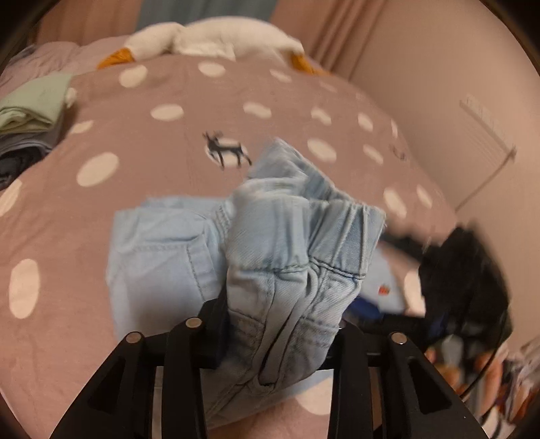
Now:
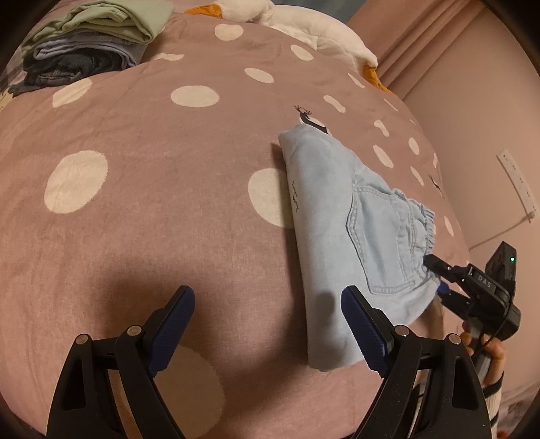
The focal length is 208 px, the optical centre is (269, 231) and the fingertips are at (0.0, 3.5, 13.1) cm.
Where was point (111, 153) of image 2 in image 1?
[39, 258]
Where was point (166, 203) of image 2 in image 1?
[79, 295]
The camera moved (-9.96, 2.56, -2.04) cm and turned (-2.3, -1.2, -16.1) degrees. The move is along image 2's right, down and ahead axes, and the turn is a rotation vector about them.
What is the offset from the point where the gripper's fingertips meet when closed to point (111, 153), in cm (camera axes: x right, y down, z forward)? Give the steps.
Same point in image 1: (39, 258)
Lens distortion: too large to triangulate
Depth ≈ 14.0 cm
Right of the camera ≈ -14.4 cm
Down from the camera ≈ -7.1 cm
Offset = (right, down, depth) - fingertips = (-14.4, -7.1, 14.0) - (0.0, 3.5, 13.1) = (-14.4, -10.6, 0.9) cm
Would closing now pinch that exact spot? no
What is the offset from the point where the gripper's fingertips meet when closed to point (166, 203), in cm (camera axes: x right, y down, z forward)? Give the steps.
Same point in image 1: (79, 295)
Lens distortion: too large to triangulate
Depth ≈ 14.7 cm
Right of the camera ≈ -8.0 cm
Down from the camera ≈ -2.2 cm
Offset = (right, down, depth) - fingertips = (-8.0, -2.2, 14.7) - (0.0, 3.5, 13.1) = (-8.0, -5.7, 1.6) cm
Would closing now pinch that exact spot? no
